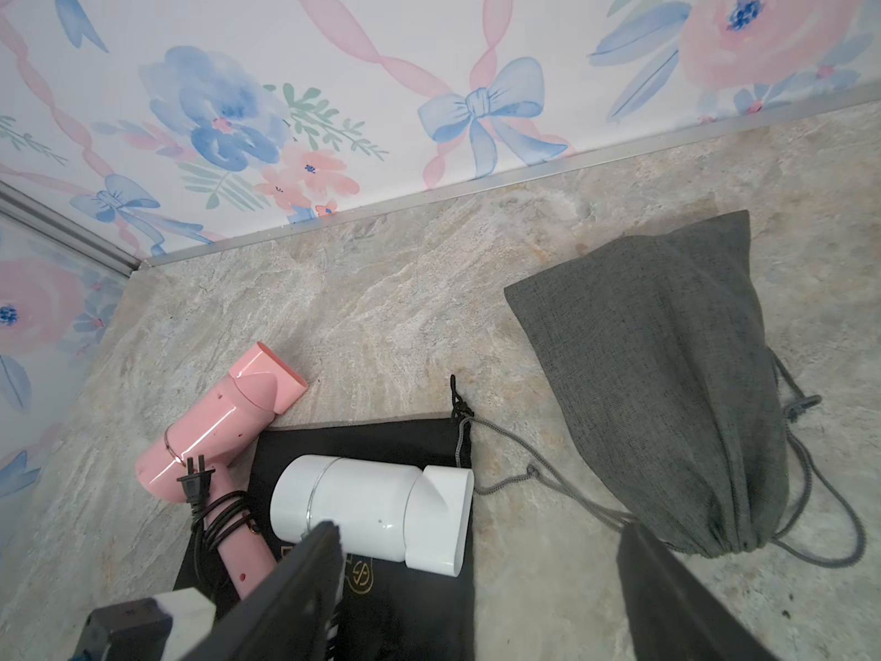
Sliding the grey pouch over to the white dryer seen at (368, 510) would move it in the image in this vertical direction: down.
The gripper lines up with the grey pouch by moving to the right.
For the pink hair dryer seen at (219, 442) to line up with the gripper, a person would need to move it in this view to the right.
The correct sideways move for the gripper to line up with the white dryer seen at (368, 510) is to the left.
